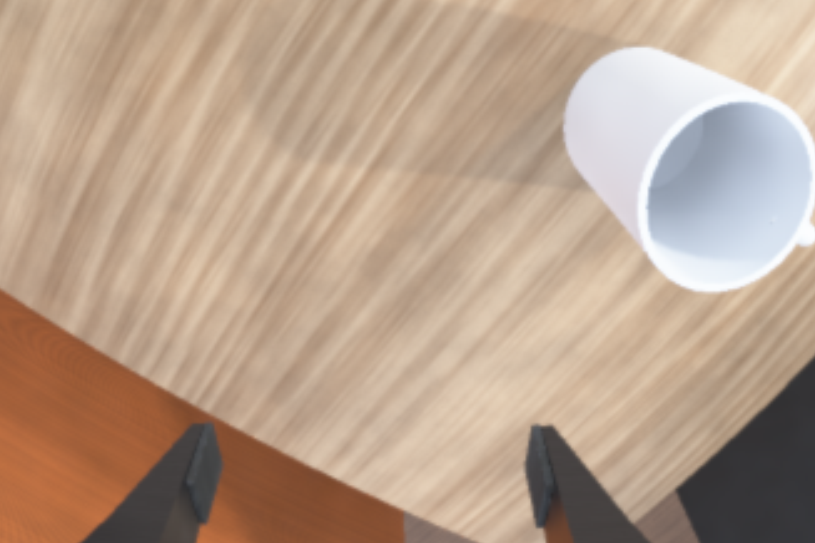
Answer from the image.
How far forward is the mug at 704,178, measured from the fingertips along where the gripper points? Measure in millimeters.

178

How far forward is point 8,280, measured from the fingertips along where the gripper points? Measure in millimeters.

192

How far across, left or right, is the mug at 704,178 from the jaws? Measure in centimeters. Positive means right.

15.6

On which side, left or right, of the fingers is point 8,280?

left

